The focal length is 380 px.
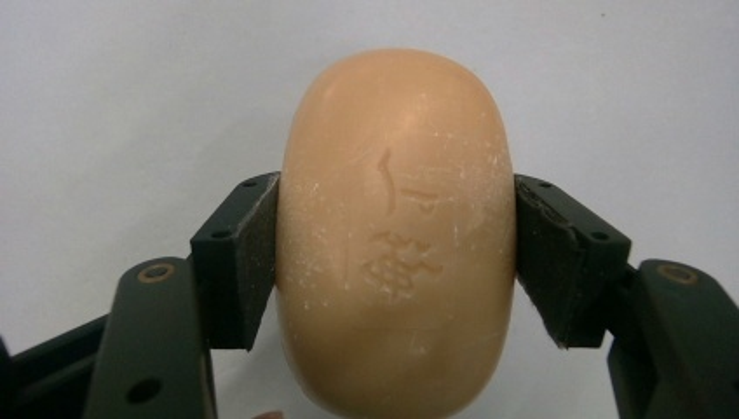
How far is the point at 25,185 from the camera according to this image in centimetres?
13.5

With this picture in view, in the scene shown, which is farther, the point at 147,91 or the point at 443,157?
the point at 147,91

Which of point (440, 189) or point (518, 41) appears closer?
point (440, 189)

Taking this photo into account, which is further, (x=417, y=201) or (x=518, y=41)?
(x=518, y=41)

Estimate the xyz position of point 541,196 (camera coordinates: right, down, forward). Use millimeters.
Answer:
(42, -3, 92)

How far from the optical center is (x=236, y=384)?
13.0cm

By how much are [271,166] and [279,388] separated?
7.9 cm

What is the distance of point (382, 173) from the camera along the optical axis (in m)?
0.083

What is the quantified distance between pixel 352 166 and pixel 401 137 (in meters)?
0.013

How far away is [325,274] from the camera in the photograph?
0.270ft

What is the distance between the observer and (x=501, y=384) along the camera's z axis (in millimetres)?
138

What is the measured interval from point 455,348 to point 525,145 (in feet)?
0.321

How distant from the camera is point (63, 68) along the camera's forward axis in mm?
142

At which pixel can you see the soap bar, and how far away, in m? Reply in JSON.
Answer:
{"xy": [396, 231], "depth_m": 0.081}

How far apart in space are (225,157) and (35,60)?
0.081m

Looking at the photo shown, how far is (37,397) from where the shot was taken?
6.2cm

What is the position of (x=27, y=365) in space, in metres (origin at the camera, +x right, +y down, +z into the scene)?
(-0.057, 0.026, 0.063)

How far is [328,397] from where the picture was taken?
0.086 m
